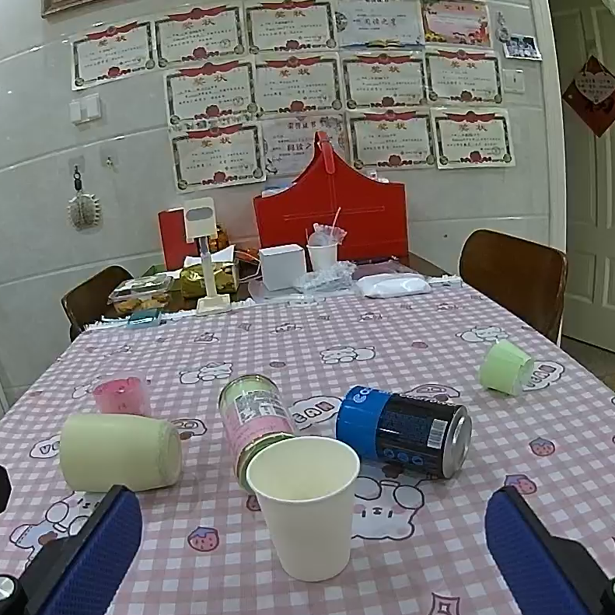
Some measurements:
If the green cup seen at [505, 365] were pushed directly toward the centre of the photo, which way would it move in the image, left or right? left
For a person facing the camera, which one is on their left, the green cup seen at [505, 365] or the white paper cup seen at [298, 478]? the green cup
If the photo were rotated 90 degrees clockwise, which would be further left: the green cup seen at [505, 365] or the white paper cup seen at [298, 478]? the white paper cup
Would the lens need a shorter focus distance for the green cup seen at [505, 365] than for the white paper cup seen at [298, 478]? no
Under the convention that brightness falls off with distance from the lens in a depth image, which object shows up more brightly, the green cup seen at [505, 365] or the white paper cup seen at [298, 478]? the white paper cup
